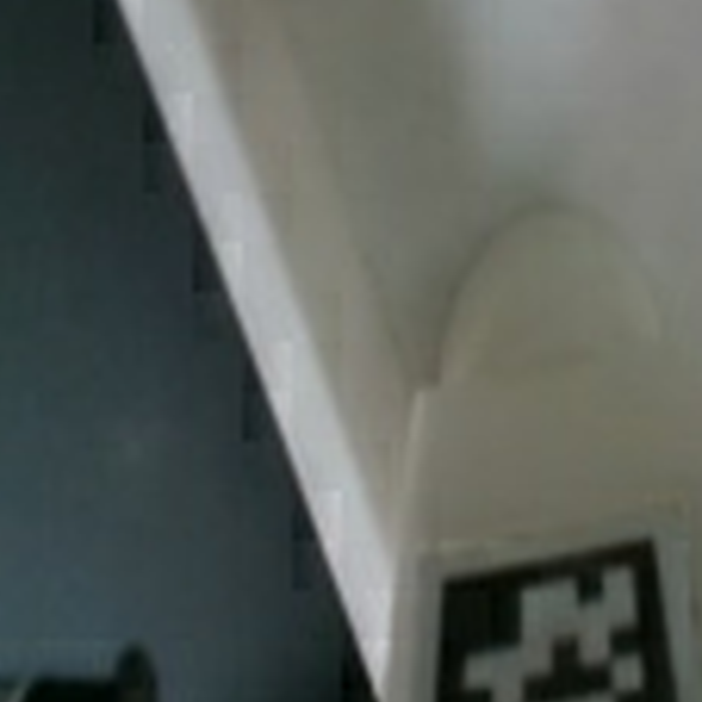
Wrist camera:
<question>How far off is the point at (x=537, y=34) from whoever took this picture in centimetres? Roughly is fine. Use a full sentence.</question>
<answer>In camera coordinates, the point at (x=537, y=34) has a depth of 13 cm.</answer>
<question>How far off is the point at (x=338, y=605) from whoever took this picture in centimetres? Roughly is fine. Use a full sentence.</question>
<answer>In camera coordinates, the point at (x=338, y=605) has a depth of 16 cm.</answer>
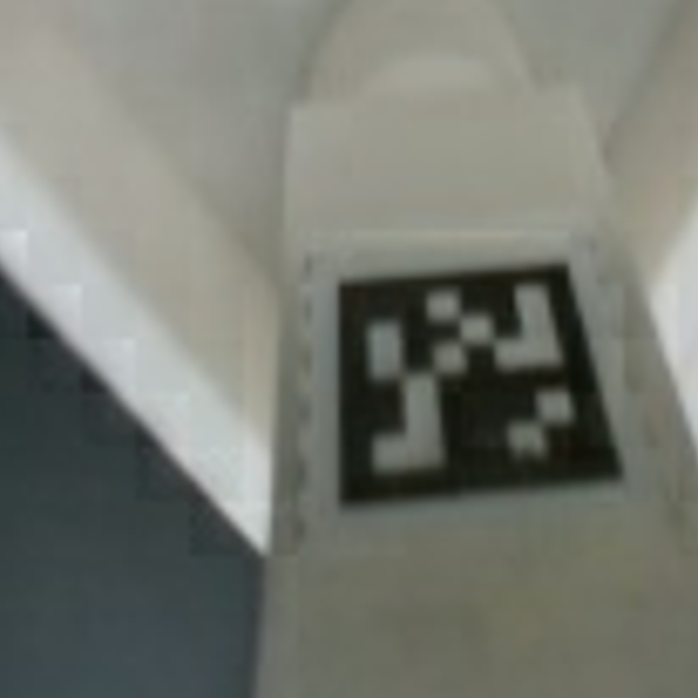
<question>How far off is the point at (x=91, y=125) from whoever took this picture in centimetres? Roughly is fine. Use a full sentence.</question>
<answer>In camera coordinates, the point at (x=91, y=125) has a depth of 13 cm.</answer>
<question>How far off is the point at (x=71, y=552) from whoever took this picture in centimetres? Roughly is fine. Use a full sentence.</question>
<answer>In camera coordinates, the point at (x=71, y=552) has a depth of 16 cm.</answer>
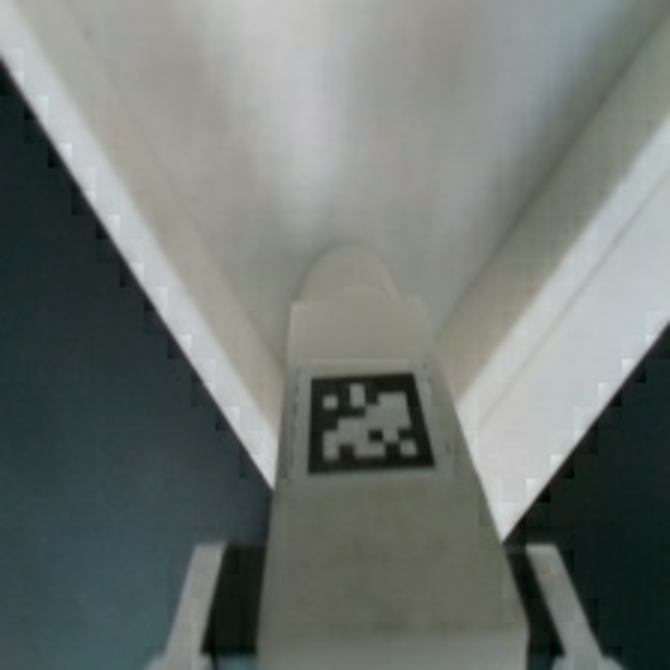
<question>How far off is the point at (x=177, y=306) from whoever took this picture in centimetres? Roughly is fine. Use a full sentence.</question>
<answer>In camera coordinates, the point at (x=177, y=306) has a depth of 11 cm.</answer>
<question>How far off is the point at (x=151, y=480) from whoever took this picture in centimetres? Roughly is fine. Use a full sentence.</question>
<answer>In camera coordinates, the point at (x=151, y=480) has a depth of 15 cm.</answer>
